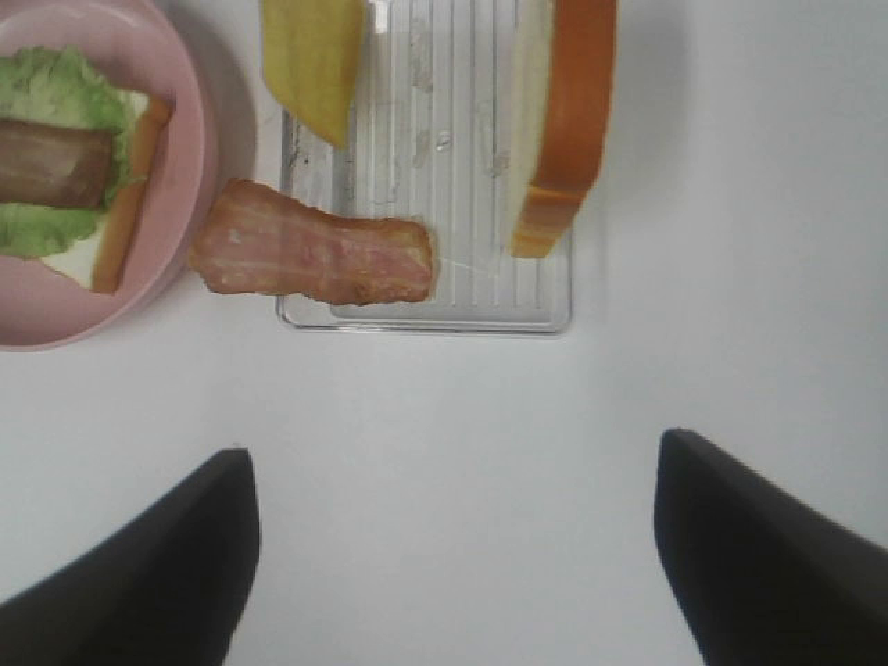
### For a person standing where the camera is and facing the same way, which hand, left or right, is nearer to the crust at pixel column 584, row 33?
right

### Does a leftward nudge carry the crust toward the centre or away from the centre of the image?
toward the centre

